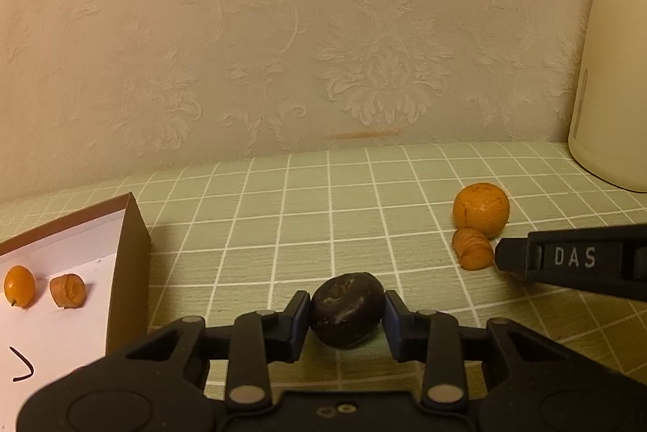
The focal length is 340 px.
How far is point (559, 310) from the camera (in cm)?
16.2
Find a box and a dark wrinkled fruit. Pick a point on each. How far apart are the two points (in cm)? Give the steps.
Box: at (129, 255), depth ≈ 17.0 cm
Dark wrinkled fruit: at (345, 316), depth ≈ 13.3 cm
Difference in the image plane ≈ 13.2 cm
Depth difference = 17.0 - 13.3 = 3.7 cm
Distance = √(difference in the image plane² + depth difference²) = √(13.2² + 3.7²) = 13.7 cm
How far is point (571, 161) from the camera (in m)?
0.31
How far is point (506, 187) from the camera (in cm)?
27.0
